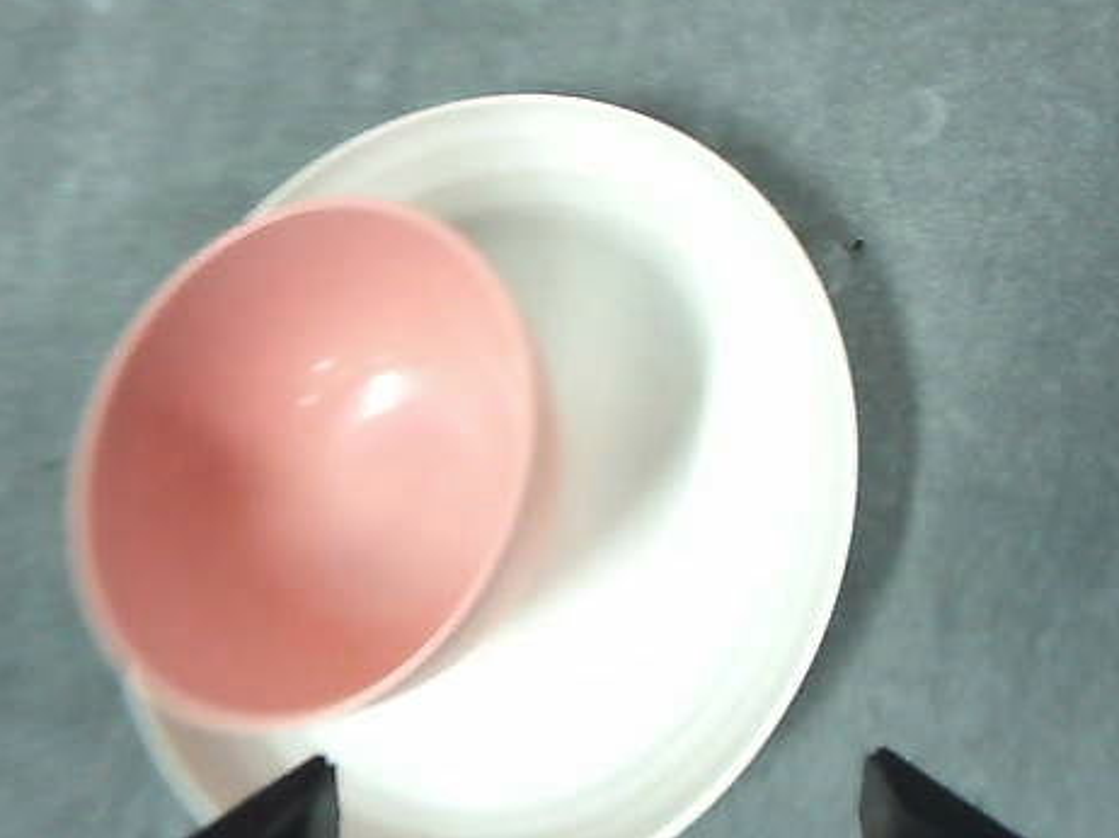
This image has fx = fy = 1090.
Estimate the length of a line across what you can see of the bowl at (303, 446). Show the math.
Physical size ≈ 12.5 cm
Opposite edges: (135, 679), (471, 247)
Apparent size = √((471 − 135)² + (679 − 247)²) = 547 px
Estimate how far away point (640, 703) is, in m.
0.26
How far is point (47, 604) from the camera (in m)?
0.34
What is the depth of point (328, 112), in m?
0.34
